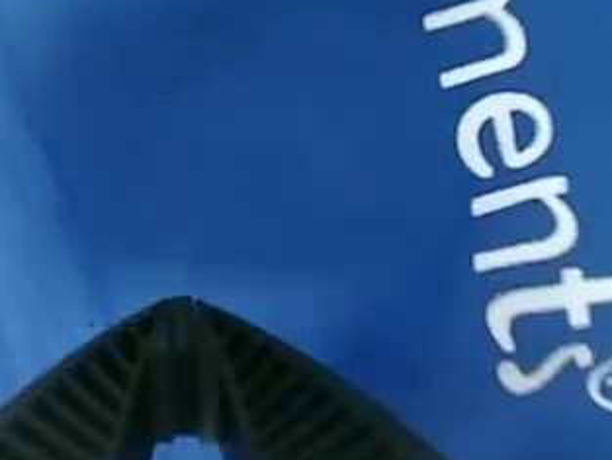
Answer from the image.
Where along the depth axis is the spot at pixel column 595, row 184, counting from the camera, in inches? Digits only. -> 5.6
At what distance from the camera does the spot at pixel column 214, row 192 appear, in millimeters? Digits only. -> 142
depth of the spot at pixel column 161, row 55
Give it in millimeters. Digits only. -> 138
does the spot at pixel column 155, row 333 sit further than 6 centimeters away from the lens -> Yes
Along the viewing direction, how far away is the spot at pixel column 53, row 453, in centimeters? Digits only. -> 9.8
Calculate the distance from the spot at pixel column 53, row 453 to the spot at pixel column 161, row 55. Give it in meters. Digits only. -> 0.066
